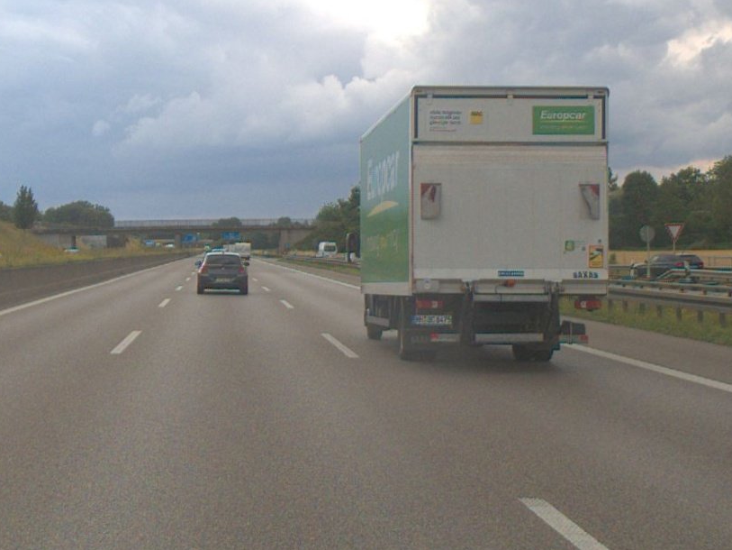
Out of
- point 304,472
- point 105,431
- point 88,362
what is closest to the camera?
point 304,472

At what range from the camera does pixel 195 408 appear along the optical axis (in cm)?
1396

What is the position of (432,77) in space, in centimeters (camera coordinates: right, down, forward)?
(79, -225, 1745)

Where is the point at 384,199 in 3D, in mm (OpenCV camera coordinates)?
(271, -1045, 21232)

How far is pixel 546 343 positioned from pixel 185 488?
29.3 feet

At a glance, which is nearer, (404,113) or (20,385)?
(20,385)

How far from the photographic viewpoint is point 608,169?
696 inches

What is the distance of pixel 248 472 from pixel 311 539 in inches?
92.3

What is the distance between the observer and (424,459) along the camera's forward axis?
10.8 metres

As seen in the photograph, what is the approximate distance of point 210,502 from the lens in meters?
8.91

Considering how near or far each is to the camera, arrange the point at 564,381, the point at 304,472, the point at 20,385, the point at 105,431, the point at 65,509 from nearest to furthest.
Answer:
the point at 65,509 < the point at 304,472 < the point at 105,431 < the point at 20,385 < the point at 564,381

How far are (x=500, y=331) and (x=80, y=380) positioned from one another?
5.21 meters

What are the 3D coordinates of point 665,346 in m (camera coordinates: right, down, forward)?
(4.84, 1.10, 24.09)

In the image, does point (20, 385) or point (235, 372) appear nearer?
point (20, 385)

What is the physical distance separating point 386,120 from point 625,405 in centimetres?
762

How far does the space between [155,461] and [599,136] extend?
29.3 ft

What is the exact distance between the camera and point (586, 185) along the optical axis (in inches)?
695

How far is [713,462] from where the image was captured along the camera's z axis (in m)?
10.9

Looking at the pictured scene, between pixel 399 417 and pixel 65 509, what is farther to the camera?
pixel 399 417

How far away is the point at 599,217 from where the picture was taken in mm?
17665

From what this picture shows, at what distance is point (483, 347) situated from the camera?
1796 cm

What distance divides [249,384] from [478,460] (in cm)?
603

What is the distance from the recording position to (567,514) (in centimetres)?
864
